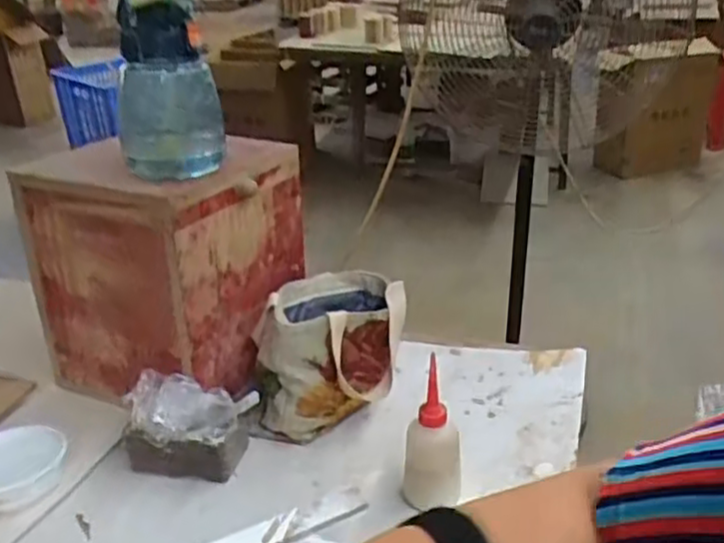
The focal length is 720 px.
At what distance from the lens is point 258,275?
36.54 inches

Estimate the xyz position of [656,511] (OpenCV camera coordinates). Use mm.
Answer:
(111, 91, 266)

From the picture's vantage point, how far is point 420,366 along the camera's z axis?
3.373 ft

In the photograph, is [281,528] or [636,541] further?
[281,528]

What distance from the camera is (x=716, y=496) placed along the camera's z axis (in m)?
0.244

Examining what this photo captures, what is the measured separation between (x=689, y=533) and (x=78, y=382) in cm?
88.0

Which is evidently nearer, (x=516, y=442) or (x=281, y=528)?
(x=281, y=528)

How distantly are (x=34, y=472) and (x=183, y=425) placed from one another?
0.519 ft

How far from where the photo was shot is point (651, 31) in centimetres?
199.5

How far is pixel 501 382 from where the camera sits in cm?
97.6

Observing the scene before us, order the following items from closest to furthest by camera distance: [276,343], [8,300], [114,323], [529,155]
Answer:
[276,343]
[114,323]
[8,300]
[529,155]

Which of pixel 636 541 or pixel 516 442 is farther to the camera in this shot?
pixel 516 442

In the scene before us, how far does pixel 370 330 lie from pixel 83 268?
1.150 feet

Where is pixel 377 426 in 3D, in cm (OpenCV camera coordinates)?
(2.1, 20.3, 93.9)

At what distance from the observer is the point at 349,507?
0.651 m

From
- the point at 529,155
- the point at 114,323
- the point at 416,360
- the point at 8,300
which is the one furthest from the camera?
the point at 529,155

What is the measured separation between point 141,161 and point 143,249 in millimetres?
100

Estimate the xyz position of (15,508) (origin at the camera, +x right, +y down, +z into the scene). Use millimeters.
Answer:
(-356, 244, 763)

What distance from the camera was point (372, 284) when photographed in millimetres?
978

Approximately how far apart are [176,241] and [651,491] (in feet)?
2.038

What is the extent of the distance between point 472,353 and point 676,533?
78.0 centimetres

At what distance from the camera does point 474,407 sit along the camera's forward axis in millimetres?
930

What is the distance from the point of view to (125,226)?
82.1 cm
